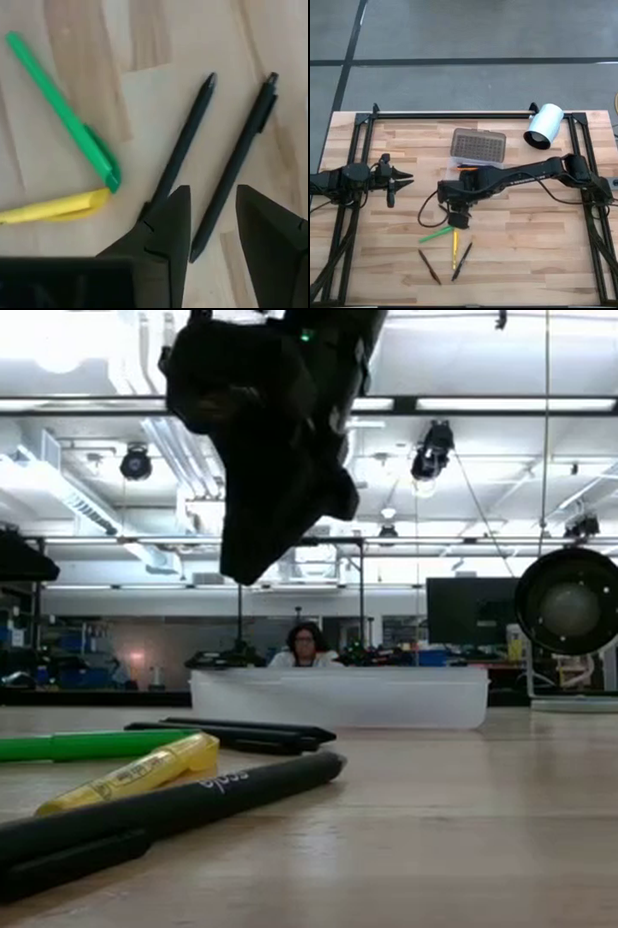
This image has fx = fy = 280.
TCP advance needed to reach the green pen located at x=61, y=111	0.094 meters.
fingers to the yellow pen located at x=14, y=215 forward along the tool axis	0.070 meters.
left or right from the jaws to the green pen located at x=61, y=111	Left.
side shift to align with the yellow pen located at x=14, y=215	Left 0.136 meters.
